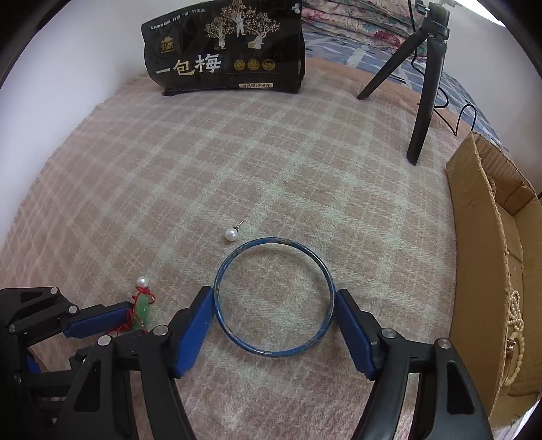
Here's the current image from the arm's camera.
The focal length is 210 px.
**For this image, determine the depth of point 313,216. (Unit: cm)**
Approx. 14.5 centimeters

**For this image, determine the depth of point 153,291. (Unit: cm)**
Approx. 12.3 centimeters

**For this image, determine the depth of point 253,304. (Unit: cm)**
Approx. 12.0 centimeters

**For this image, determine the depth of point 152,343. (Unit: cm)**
Approx. 6.4 centimeters

